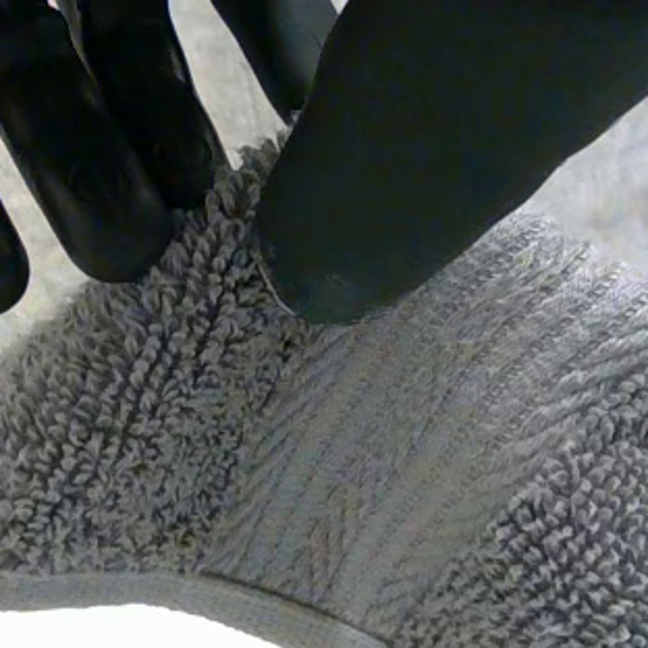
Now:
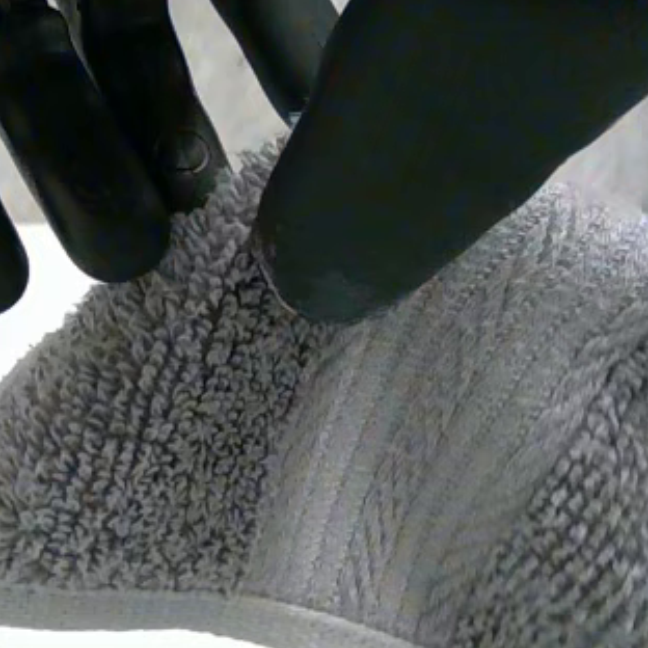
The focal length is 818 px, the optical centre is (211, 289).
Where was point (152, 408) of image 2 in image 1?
moved
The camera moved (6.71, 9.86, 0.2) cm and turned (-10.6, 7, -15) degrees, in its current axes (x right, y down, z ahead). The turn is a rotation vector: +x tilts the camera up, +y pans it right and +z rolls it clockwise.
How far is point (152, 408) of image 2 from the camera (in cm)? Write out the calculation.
Same point in image 1: it moved, so can't triangulate
Depth ~ 12.2 cm
